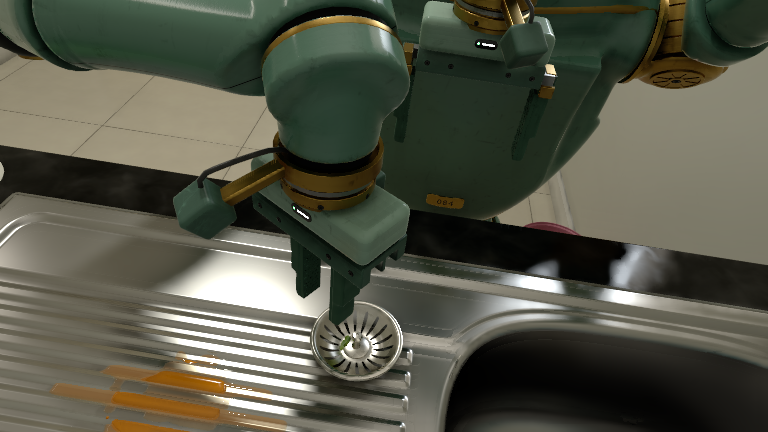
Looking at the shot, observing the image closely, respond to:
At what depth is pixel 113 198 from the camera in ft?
1.808

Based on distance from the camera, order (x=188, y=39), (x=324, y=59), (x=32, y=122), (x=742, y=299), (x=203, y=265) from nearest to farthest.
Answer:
(x=324, y=59) → (x=188, y=39) → (x=203, y=265) → (x=742, y=299) → (x=32, y=122)

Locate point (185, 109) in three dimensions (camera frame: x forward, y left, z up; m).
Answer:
(2.235, 0.902, 0.484)

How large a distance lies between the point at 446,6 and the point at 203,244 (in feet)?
1.099

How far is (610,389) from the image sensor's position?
1.796ft

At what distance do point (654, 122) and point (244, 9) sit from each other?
130.6 cm

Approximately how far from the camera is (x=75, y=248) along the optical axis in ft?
1.630

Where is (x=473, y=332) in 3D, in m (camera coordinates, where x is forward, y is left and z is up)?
(0.471, -0.086, -0.112)

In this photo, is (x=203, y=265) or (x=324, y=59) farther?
(x=203, y=265)

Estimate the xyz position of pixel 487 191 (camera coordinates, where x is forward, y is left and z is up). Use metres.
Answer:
(0.774, -0.163, 0.039)

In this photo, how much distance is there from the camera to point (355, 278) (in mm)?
321

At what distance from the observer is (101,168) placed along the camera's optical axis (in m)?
0.587

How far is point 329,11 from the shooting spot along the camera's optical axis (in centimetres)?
23.9

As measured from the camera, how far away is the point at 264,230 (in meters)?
0.538

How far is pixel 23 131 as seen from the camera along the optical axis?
6.543ft

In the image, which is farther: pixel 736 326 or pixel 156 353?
pixel 736 326

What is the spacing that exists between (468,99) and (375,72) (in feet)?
1.360

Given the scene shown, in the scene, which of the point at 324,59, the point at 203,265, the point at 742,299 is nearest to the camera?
the point at 324,59

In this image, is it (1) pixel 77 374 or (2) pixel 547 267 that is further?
(2) pixel 547 267

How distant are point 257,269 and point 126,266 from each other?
127mm

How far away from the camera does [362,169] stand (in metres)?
0.292

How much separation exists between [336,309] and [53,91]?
2.442 metres

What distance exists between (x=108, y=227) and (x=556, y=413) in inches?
21.60
